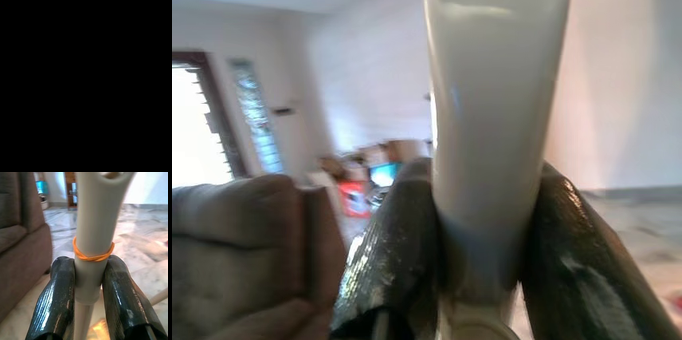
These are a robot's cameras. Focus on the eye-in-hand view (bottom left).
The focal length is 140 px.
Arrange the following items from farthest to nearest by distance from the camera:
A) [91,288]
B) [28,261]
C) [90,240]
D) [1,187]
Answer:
[28,261] → [1,187] → [91,288] → [90,240]

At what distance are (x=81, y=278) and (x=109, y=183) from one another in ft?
0.181

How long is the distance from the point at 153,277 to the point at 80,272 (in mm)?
1230

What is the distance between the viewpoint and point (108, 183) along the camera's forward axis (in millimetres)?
75

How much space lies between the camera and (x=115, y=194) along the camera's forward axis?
0.076 m

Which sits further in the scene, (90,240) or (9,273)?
(9,273)

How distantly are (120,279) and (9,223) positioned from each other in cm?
88.4

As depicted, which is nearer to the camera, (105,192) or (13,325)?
(105,192)

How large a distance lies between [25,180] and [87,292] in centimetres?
92.9

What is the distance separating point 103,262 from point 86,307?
1.94 inches

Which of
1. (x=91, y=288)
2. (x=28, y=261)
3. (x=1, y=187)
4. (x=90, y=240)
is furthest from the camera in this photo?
(x=28, y=261)

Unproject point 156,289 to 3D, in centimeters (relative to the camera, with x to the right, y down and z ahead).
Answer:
(53.1, 24.5, 106.6)

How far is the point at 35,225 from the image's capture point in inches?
36.38

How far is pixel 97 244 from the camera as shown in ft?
0.233

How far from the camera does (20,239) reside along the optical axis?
830mm

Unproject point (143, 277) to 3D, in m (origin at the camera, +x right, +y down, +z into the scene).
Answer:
(0.477, 0.174, 1.172)

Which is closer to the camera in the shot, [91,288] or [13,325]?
[91,288]

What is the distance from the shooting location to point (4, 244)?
74.7 cm

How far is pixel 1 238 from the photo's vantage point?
0.749m

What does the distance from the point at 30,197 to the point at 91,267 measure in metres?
0.919

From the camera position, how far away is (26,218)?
2.839ft

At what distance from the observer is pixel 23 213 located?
852 mm

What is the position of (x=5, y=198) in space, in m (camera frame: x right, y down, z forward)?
(-0.430, -0.317, 0.765)
